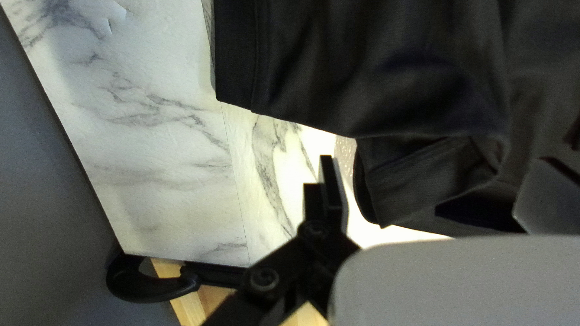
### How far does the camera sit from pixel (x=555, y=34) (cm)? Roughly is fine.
17 cm or so.

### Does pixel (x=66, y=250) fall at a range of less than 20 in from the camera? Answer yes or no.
Yes

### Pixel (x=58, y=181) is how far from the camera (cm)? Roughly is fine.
32 cm or so.

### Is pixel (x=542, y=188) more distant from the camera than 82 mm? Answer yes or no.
Yes

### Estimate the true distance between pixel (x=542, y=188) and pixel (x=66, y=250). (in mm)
Around 397 mm.

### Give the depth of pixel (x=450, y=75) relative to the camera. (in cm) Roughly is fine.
It's 18 cm away.

